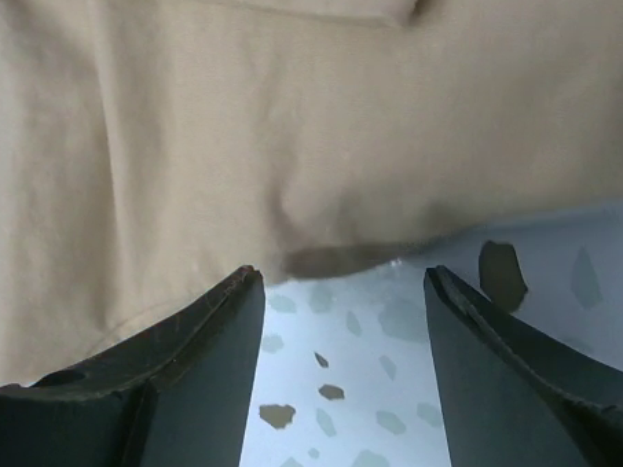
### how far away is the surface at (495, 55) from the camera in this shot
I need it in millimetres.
122mm

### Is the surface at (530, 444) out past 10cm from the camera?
Nope

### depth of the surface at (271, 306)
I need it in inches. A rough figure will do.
7in

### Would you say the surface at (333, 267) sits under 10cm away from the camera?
Nope

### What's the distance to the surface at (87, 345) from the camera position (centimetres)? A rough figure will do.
23cm

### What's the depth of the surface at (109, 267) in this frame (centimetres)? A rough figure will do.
22cm

